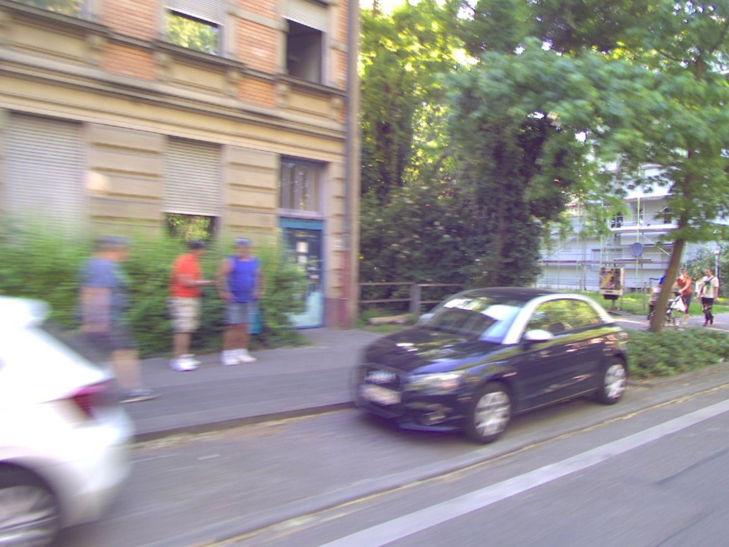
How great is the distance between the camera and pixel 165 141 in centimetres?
1026

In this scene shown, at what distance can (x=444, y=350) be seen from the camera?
5.42m

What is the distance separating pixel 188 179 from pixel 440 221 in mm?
7132

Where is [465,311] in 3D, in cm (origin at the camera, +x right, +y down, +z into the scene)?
(117, 43, 636)

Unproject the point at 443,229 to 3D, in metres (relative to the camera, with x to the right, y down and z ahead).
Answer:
(2.18, -1.16, 15.17)

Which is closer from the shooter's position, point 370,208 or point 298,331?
point 298,331

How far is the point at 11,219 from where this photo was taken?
892 cm

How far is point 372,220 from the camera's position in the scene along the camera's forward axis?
16719 mm

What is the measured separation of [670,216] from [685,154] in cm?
185

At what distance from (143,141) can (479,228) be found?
897 cm

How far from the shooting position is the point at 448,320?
6.51 meters

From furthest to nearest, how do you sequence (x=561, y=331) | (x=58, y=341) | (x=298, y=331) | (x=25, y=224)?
(x=298, y=331), (x=25, y=224), (x=561, y=331), (x=58, y=341)

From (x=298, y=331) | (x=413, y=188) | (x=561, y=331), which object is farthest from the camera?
(x=413, y=188)

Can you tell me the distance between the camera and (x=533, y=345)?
18.8 feet

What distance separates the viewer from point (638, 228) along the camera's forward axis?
35417mm

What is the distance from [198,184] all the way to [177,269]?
3.33m

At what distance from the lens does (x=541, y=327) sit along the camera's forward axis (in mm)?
5683

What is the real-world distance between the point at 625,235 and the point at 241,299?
3475 centimetres

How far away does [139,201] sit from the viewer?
31.9 feet

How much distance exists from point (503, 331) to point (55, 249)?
606cm

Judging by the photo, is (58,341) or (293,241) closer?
(58,341)

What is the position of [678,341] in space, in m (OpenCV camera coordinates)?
(5.65, 1.18, 9.63)

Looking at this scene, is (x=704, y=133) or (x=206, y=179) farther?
(x=206, y=179)
